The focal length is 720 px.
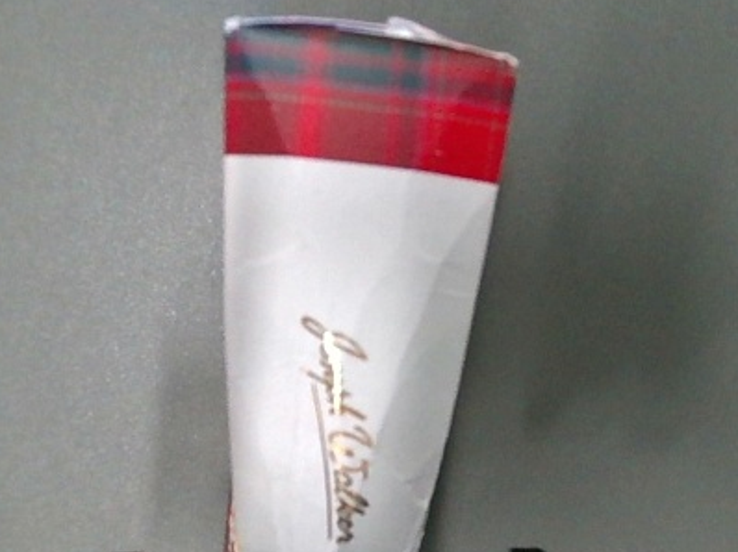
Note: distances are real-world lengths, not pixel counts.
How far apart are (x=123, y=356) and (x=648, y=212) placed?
0.507ft

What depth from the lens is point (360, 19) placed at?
198 mm

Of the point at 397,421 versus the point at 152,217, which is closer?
the point at 397,421

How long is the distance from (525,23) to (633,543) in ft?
0.514

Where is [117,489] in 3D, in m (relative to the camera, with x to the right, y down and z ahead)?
(-0.073, 0.062, 0.204)

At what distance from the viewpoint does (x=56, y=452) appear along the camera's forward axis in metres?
0.202

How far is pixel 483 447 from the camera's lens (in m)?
0.210

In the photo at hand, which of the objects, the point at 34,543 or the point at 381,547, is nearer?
the point at 381,547

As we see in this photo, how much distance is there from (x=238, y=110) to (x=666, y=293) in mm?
148

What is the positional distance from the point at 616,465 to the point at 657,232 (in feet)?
0.231

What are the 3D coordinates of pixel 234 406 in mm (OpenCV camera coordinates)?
(-21, 21, 113)

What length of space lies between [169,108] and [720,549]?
210mm

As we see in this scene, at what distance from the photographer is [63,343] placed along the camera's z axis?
0.657 ft

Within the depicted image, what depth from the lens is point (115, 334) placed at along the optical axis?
20.1 centimetres

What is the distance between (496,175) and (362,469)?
5.0 centimetres

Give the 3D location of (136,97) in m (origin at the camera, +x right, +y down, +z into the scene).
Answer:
(-0.062, -0.047, 0.197)

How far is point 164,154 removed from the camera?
19.8 centimetres

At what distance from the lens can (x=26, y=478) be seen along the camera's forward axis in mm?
202

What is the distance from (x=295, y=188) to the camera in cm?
10.5

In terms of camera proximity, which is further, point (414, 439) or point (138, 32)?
point (138, 32)

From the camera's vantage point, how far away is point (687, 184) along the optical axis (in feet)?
0.678
